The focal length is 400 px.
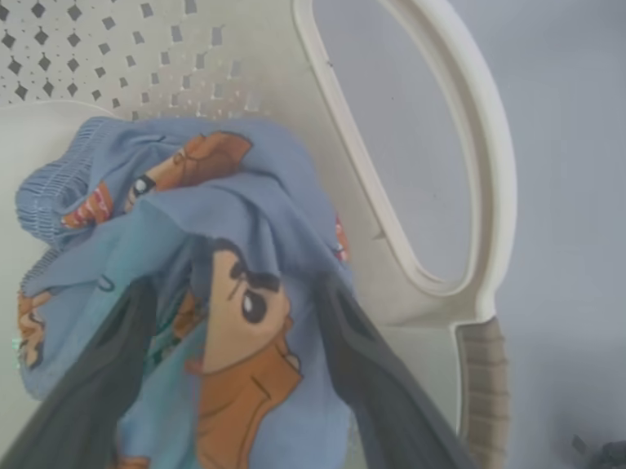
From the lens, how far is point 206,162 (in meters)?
0.106

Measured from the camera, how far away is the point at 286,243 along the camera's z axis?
9.9 cm

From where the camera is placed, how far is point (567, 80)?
1.618 feet

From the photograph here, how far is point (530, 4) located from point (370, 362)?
1.740 feet

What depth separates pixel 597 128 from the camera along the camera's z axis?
515 millimetres

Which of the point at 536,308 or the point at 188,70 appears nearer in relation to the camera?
the point at 188,70

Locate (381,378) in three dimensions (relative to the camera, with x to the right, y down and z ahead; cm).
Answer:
(1.2, 2.6, 7.5)

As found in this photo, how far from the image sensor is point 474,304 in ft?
0.385

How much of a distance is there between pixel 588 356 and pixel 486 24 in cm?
34.9

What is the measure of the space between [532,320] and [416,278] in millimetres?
333

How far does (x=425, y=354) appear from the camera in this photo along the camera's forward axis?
0.437 feet

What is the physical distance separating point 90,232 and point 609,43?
67.3cm

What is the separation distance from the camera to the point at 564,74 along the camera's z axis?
0.491 metres

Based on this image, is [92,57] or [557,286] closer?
[92,57]

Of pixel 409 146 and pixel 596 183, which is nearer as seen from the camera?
pixel 409 146

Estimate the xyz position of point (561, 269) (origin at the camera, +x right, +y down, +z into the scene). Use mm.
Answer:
(246, 36, 440)

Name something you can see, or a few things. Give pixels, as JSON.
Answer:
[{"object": "clothes", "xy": [215, 201]}]

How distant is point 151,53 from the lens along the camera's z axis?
13.7 centimetres
